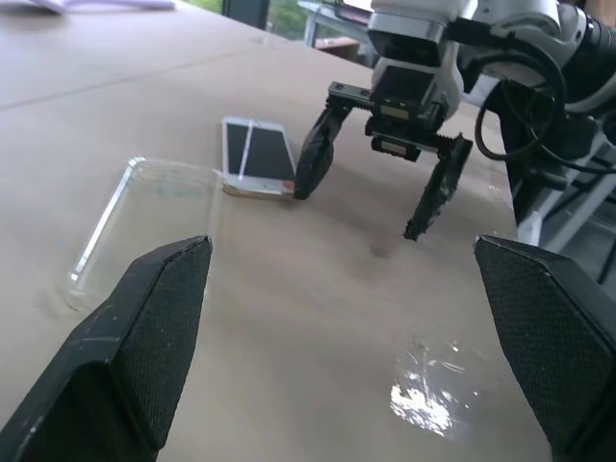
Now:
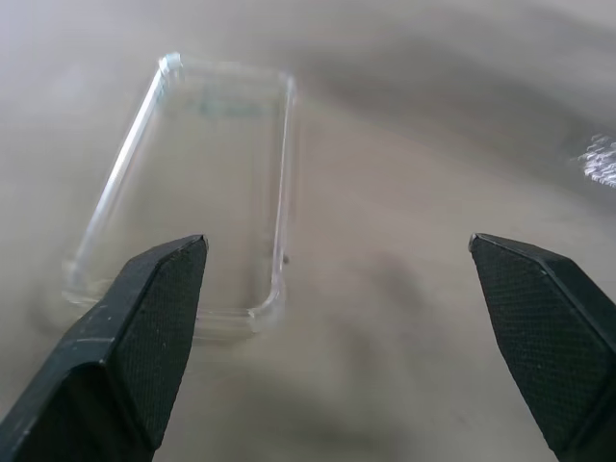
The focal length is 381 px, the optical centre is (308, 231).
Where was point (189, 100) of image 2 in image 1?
[149, 185]
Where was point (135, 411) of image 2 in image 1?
on the gripper
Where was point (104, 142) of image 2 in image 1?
[91, 209]
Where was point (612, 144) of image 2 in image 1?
hidden
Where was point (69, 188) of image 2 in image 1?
[69, 235]
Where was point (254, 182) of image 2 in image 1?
[194, 234]
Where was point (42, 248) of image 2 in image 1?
[53, 269]
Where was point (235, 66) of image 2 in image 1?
[181, 165]
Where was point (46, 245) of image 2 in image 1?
[56, 267]
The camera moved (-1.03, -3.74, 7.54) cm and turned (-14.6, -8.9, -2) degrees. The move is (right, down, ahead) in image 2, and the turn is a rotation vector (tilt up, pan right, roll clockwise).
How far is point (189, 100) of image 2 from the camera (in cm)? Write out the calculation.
In image 1: (149, 185)
Lens distortion: small
Without the rotation = (149, 185) rotated by (14.6, 8.9, 2) degrees = (210, 81)
Parallax in x = 210 − 189 = 21 px
Pixels from centre = 210 − 308 = -98 px
Depth = (focal length × move right − pixels from centre × move ahead) ÷ parallax = (381 × (-1.03) − (-98) × 7.54) ÷ 21 = (-392.43 − (-738.92)) ÷ 21 = 346.49 ÷ 21 = 16.5 cm
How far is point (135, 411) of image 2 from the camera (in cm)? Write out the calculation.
In image 1: it moves with the camera, so can't triangulate
Depth ≈ 6.0 cm
